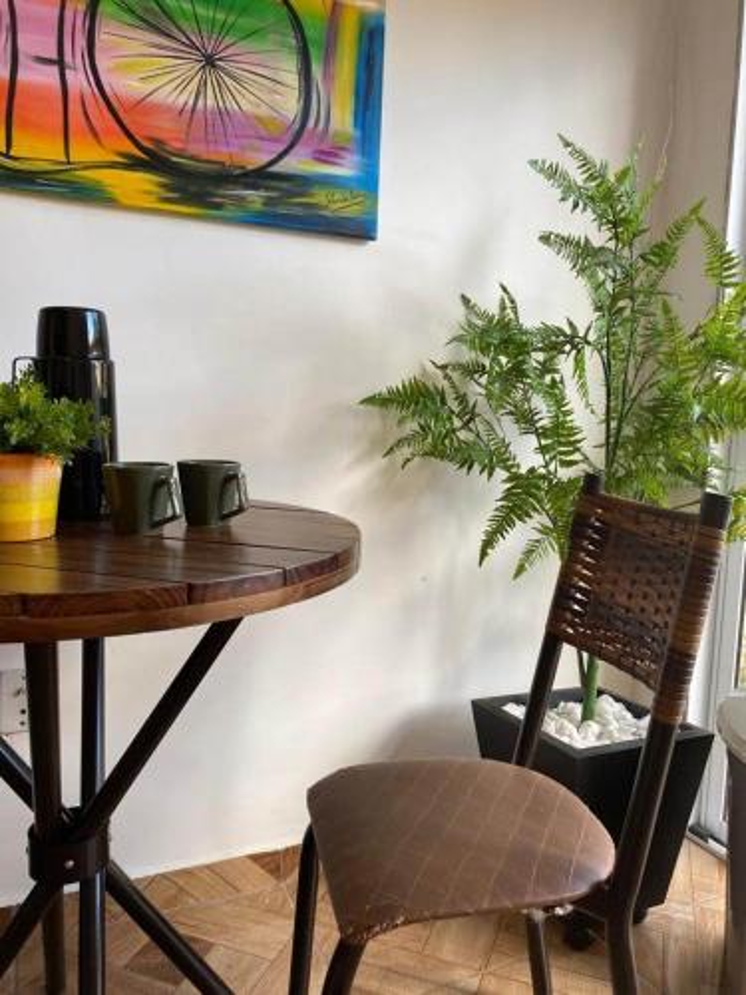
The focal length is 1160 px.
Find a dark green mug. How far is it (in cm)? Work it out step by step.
Pixel: (140, 496)
Endpoints: (104, 484), (180, 508)
Apparent size = sqrt((180 - 104)^2 + (508 - 484)^2) = 80 px
Physical size: about 10.6 cm
Depth = focal length * physical size / apparent size = 1160 * 10.6 / 80 = 153.7 cm
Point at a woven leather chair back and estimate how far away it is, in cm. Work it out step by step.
Pixel: (639, 590)
Endpoints: (633, 502), (655, 717)
Apparent size = sqrt((655 - 633)^2 + (717 - 502)^2) = 216 px
Physical size: about 31.2 cm
Depth = focal length * physical size / apparent size = 1160 * 31.2 / 216 = 167.6 cm
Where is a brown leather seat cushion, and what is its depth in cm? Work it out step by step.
Pixel: (452, 840)
Endpoints: (317, 840), (611, 844)
Apparent size = sqrt((611 - 317)^2 + (844 - 840)^2) = 294 px
Physical size: about 38.6 cm
Depth = focal length * physical size / apparent size = 1160 * 38.6 / 294 = 152.3 cm
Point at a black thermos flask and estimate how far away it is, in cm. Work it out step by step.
Pixel: (80, 381)
Endpoints: (70, 307), (90, 520)
Apparent size = sqrt((90 - 70)^2 + (520 - 307)^2) = 214 px
Physical size: about 30.8 cm
Depth = focal length * physical size / apparent size = 1160 * 30.8 / 214 = 167.0 cm
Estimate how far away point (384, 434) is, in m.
2.41
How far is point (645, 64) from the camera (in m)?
2.64
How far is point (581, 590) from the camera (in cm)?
180.5
